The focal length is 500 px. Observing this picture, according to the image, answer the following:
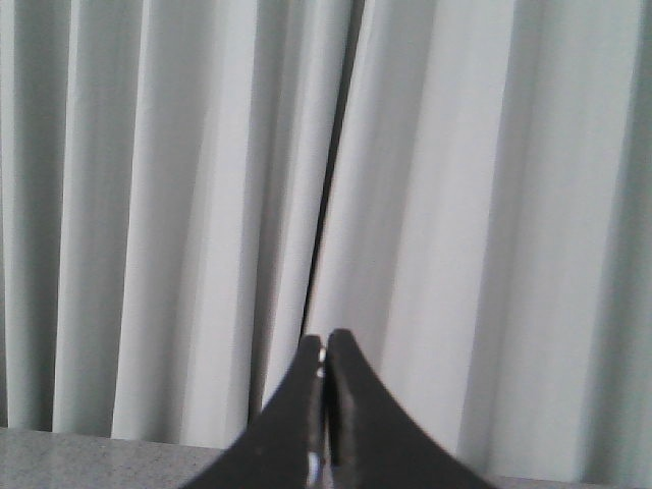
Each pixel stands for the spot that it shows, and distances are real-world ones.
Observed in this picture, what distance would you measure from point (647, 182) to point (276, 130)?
500mm

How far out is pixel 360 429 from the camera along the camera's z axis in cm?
7.4

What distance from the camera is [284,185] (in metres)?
0.69

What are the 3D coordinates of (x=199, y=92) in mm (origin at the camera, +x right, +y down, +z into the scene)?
(-168, -191, 686)

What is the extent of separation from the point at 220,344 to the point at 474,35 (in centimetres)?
53.2

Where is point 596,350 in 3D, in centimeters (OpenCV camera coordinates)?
(36.5, 15.8, 67.5)

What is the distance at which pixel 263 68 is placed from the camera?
2.157 feet

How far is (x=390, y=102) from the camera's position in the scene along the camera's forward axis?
683mm

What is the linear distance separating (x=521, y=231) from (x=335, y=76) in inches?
13.20

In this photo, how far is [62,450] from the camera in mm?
658

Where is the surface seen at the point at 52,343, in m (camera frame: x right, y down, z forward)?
(-0.397, 0.163, 0.743)

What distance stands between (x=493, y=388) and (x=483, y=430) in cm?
6.1

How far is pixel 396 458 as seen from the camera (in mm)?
66

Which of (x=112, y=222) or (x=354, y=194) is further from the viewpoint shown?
(x=112, y=222)

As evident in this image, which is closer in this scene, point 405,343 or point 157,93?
point 157,93

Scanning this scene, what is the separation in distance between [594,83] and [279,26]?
0.42 m

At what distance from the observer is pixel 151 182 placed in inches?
26.62

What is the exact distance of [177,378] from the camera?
73.7 cm

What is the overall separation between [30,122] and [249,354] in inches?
17.11

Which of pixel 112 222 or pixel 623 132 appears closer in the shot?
pixel 623 132

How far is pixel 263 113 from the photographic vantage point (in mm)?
666
